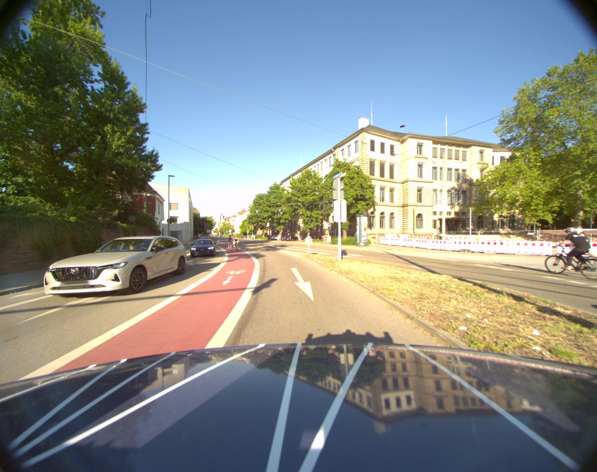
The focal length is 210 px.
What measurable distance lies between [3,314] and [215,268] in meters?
6.66

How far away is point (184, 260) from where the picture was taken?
9.26 meters

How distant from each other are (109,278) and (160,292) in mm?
1509

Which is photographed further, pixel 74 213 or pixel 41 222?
pixel 74 213

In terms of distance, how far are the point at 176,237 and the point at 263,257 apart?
151ft

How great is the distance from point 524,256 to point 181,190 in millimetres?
60921

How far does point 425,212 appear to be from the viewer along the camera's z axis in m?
38.8

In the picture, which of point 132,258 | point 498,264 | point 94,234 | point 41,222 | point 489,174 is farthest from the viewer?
point 489,174

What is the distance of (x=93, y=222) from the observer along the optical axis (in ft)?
42.1

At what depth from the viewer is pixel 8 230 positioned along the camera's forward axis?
8827 mm

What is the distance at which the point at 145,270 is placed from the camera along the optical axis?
647 cm

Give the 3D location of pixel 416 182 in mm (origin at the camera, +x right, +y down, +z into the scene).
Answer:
(21344, -10103, 38218)

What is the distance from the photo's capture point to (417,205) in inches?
1494

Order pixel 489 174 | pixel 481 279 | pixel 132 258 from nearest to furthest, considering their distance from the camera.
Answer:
pixel 132 258 → pixel 481 279 → pixel 489 174

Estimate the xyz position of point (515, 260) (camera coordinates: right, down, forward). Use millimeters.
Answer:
(14257, 1475, 13841)

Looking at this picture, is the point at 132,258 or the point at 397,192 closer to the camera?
the point at 132,258

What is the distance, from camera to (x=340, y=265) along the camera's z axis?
33.4ft

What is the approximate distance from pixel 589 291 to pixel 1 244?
68.5 ft

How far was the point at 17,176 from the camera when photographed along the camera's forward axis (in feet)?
49.8

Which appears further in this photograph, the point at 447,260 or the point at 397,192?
the point at 397,192

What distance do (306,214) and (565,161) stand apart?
32.9 metres

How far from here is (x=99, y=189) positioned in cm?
1736

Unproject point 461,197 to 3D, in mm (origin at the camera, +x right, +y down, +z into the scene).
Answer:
(31943, -8090, 41315)
